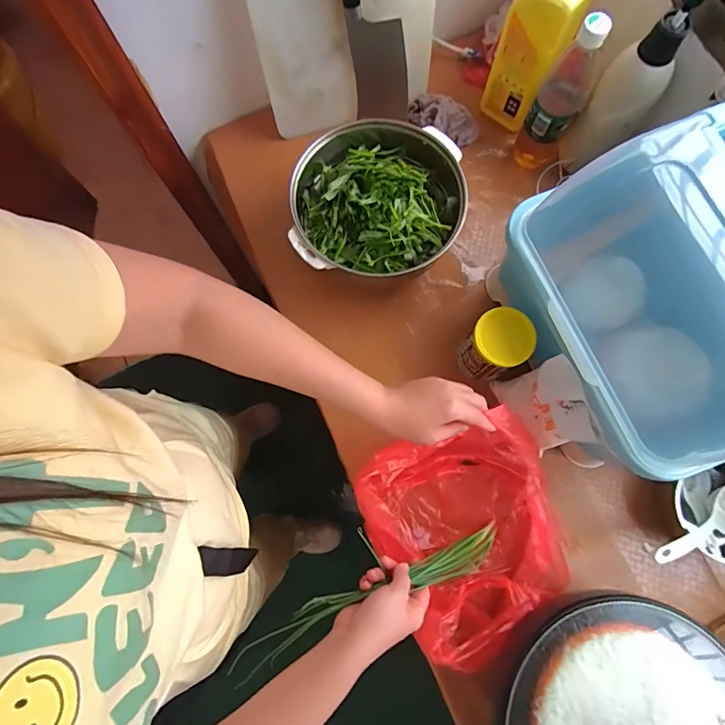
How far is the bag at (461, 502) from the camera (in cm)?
55.4
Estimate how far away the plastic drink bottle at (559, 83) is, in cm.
63.6
